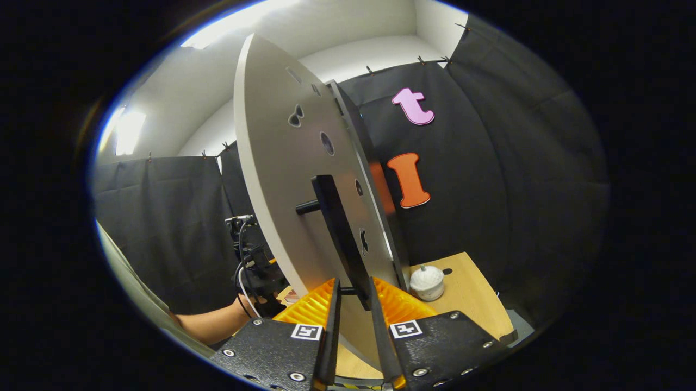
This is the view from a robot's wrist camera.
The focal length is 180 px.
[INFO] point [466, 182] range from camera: 0.559 m
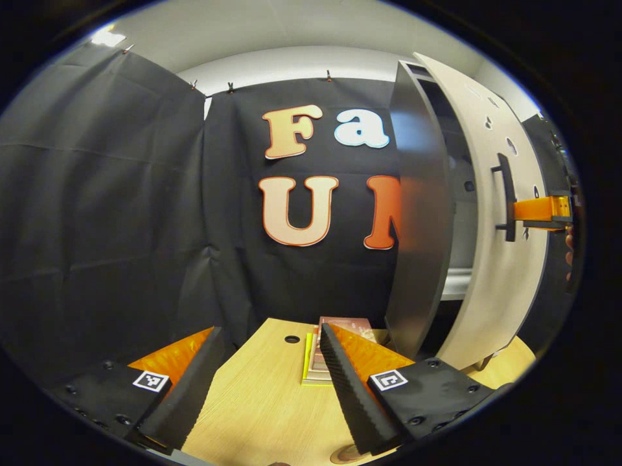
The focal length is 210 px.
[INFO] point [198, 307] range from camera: 0.747 m
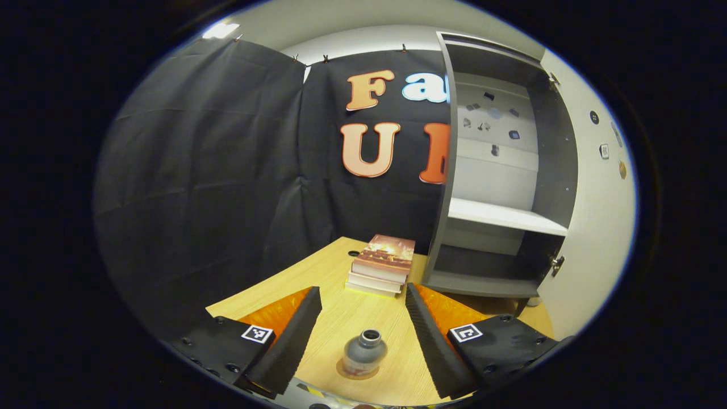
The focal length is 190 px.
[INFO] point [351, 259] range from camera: 0.750 m
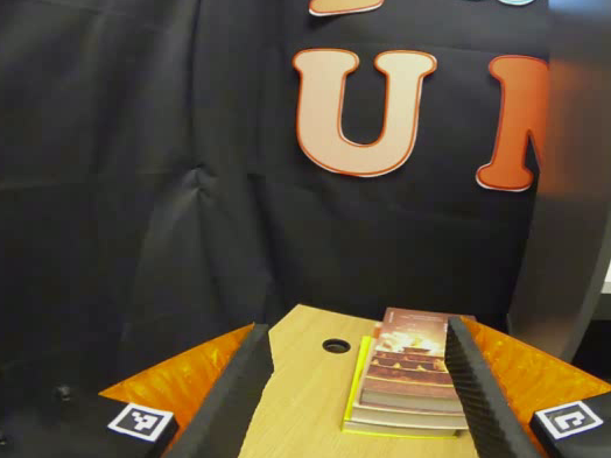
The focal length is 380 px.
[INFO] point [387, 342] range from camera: 0.546 m
